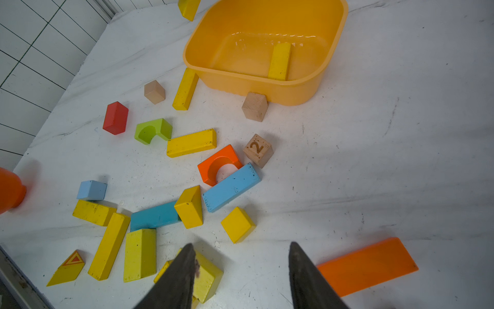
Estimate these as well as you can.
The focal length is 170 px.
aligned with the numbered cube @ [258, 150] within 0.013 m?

no

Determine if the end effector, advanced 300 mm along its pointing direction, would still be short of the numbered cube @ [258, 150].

no

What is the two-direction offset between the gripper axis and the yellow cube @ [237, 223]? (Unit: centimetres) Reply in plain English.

The alignment correction needed for the yellow cube @ [237, 223] in the gripper's own frame is 0.4 cm left and 8.1 cm down.

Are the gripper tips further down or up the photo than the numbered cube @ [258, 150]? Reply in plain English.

The gripper tips are further down in the photo.

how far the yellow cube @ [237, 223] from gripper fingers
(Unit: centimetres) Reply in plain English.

From the end effector fingertips to the yellow cube @ [237, 223] it is 12.4 cm.

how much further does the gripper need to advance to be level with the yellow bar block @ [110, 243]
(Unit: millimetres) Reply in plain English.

The axial distance from the jaws to the yellow bar block @ [110, 243] is 125 mm.

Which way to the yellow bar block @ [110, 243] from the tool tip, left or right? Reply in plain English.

In this image, the yellow bar block @ [110, 243] sits on the gripper's left.

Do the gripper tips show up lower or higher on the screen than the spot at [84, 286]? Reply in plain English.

The gripper tips are higher in the picture.

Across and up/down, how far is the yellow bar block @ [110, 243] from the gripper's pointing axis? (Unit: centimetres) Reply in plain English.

Aligning the claw with the yellow bar block @ [110, 243] in the end effector's frame takes 21.0 cm left and 15.8 cm down.

